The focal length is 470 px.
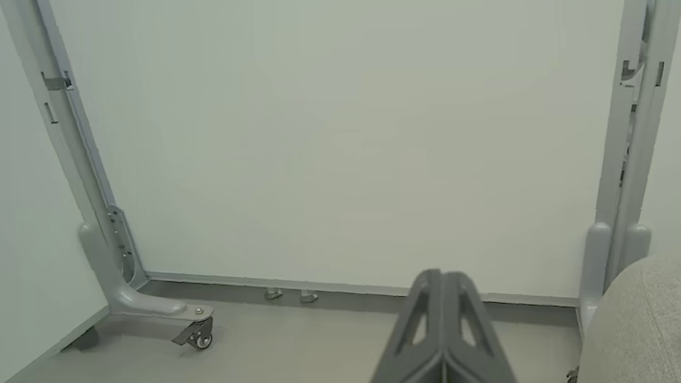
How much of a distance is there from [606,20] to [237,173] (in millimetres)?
681

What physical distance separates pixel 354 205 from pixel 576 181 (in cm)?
39.7

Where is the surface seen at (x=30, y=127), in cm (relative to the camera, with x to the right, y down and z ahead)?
(-49.5, -9.9, 85.8)

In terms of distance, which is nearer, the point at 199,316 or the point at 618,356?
the point at 618,356

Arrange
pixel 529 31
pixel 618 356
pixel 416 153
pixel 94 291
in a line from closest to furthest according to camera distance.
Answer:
pixel 618 356 → pixel 529 31 → pixel 416 153 → pixel 94 291

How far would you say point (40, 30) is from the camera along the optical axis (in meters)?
0.899

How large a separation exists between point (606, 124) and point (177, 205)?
82.4 cm

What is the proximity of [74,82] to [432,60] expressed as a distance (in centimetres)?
67.4

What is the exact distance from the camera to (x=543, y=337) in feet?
2.681

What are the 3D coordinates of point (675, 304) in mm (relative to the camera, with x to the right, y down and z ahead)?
(295, 98, 362)

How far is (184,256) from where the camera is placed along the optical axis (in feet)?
3.501

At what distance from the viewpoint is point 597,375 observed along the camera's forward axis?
41.4 centimetres

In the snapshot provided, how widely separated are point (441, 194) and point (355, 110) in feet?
0.677

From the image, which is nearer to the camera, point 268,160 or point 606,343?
point 606,343

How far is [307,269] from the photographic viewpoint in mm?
978

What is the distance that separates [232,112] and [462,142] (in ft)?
1.361

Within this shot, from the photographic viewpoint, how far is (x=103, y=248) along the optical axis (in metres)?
0.952

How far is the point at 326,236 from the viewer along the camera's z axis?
3.060 feet

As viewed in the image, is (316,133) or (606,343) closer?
(606,343)

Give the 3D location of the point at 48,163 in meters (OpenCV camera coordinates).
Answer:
(-0.486, -0.043, 0.885)

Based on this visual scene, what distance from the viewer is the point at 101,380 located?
917 millimetres

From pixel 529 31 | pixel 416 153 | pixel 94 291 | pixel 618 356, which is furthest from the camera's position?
pixel 94 291

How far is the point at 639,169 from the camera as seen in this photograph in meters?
0.692
